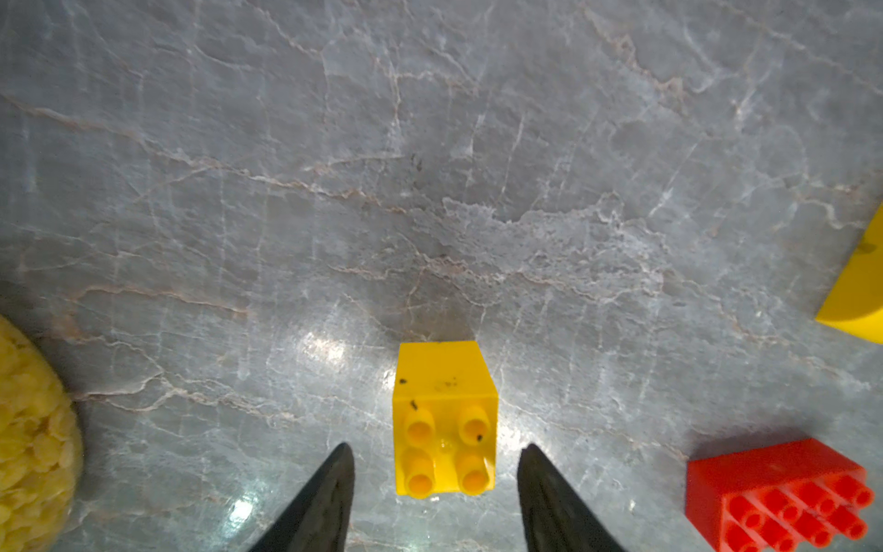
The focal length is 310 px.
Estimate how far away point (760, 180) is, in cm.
12.1
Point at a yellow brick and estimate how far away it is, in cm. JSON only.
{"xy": [446, 397], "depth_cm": 9.0}
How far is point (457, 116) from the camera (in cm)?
10.9
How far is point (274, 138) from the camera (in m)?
0.107
